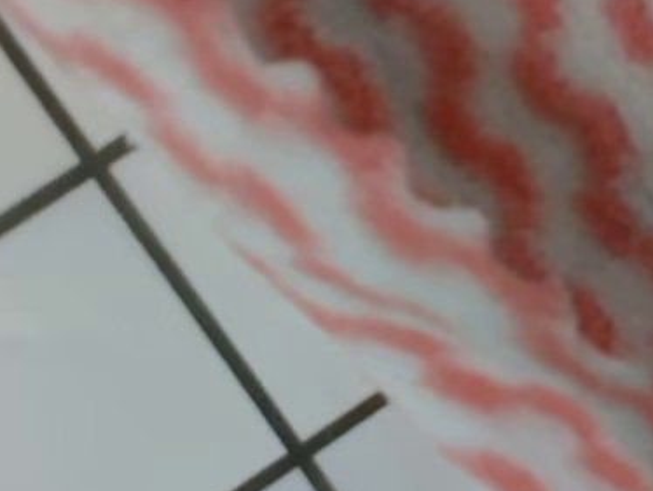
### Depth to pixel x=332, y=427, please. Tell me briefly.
About 169 mm from the camera.

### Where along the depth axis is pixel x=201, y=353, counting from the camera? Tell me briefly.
Maybe 165 mm.

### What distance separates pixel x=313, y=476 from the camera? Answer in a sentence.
That's 169 mm.

